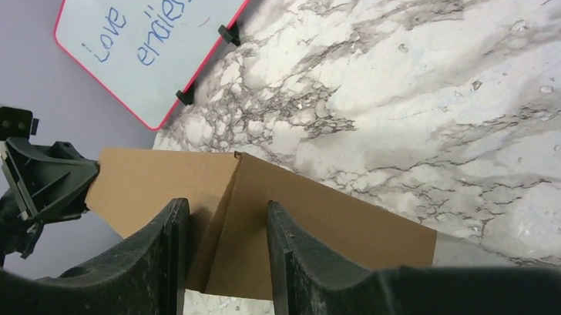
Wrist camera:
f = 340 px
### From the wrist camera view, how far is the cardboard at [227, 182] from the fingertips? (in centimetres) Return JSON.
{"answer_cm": 1.6}

